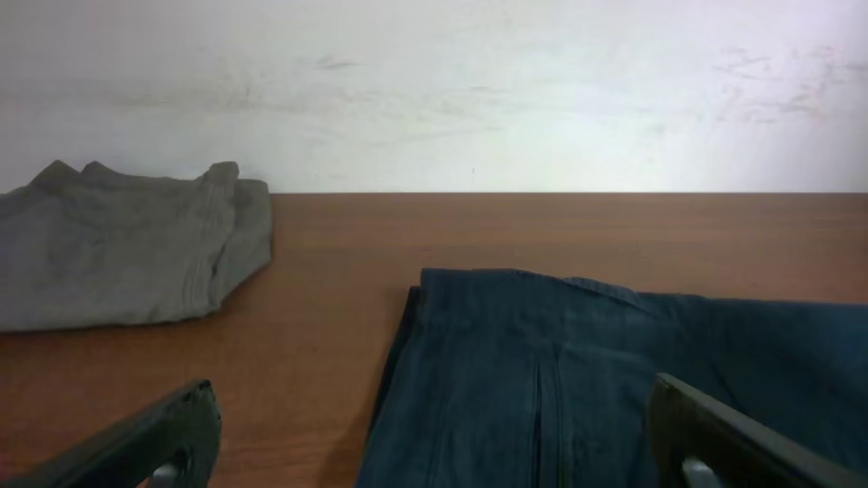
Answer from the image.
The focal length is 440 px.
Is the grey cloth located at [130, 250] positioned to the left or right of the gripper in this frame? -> Left
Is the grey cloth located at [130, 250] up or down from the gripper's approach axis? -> Down
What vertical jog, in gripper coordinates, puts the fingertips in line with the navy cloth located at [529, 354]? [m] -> Down by 0.162 m
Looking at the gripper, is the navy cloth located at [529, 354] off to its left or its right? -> Right
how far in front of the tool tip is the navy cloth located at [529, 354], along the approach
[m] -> About 0.208 m
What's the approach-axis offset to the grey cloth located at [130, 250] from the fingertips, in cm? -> About 29.9 cm
